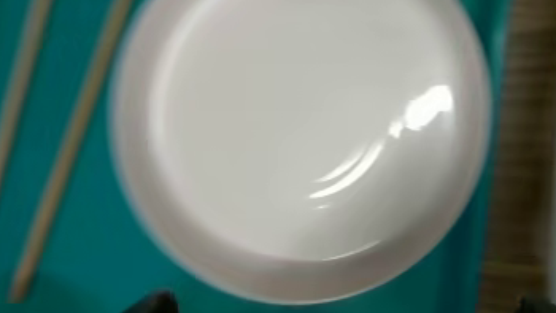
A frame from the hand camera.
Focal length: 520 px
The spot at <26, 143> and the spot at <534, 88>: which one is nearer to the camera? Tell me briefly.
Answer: The spot at <534, 88>, I think.
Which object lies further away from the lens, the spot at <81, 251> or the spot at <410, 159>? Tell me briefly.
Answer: The spot at <81, 251>, I'd say.
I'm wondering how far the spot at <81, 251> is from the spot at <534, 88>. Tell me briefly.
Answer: Roughly 0.256 meters in a straight line.
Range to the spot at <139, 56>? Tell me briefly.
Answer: Looks like 0.273 meters.
